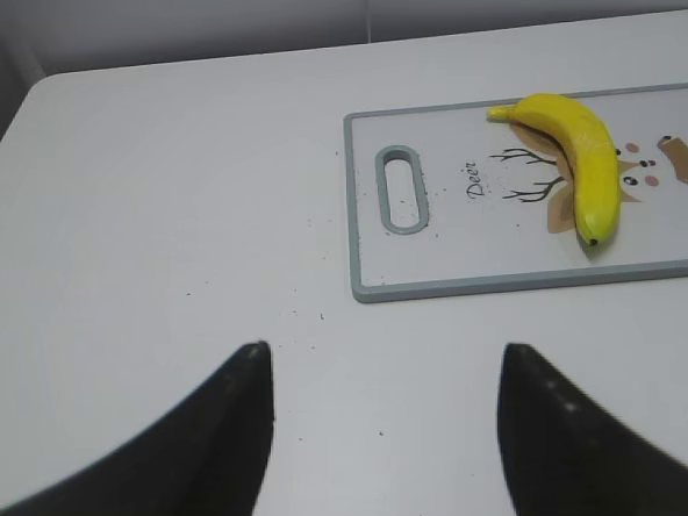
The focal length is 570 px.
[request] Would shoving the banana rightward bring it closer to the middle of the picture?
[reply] no
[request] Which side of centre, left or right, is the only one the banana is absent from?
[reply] left
